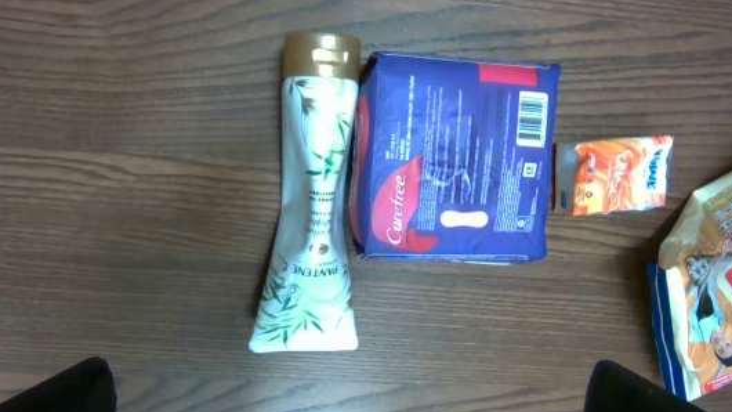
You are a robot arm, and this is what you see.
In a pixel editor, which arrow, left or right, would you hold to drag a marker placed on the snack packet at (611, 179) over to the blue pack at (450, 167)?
left
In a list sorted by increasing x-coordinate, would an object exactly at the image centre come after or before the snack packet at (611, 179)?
before
